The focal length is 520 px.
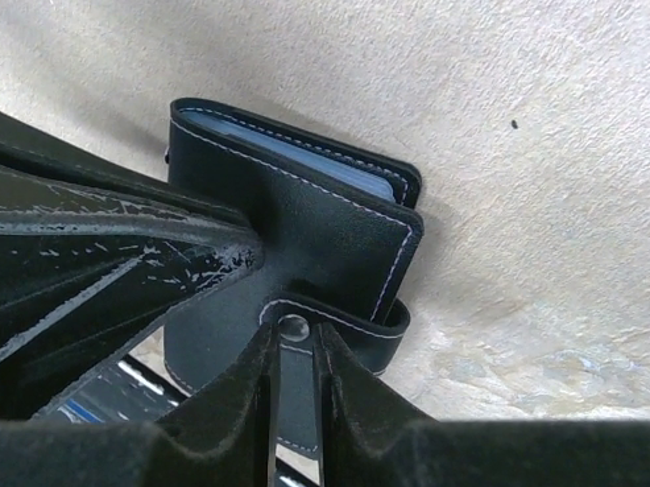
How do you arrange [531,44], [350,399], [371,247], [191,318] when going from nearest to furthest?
1. [350,399]
2. [531,44]
3. [371,247]
4. [191,318]

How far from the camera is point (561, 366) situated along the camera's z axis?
14.9cm

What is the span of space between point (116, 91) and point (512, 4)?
11.9 centimetres

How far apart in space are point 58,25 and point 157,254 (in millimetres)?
95

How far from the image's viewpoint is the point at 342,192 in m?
0.133

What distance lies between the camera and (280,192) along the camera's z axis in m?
0.140

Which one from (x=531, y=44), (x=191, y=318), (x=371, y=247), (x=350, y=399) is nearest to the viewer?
(x=350, y=399)

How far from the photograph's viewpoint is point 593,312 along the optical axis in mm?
137

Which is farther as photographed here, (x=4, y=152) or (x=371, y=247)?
(x=371, y=247)

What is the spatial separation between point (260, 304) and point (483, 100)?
0.277 feet

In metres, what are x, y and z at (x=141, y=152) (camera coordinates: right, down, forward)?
(-0.062, -0.031, 0.174)

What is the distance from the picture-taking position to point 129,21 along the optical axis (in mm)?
152

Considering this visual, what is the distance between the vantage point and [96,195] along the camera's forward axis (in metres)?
0.107

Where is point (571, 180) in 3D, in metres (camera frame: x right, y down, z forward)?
(0.057, -0.015, 0.124)

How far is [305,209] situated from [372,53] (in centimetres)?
4.2

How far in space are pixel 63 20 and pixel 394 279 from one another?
130 mm

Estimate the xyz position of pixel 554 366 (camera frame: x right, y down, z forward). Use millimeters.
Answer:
(66, 35, 149)

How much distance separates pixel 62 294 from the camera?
0.361 feet

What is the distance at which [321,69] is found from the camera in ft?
0.446

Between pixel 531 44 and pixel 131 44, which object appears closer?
pixel 531 44

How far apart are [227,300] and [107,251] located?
5.8 cm

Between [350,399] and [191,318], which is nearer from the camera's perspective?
[350,399]

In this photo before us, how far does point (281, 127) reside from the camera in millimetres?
145
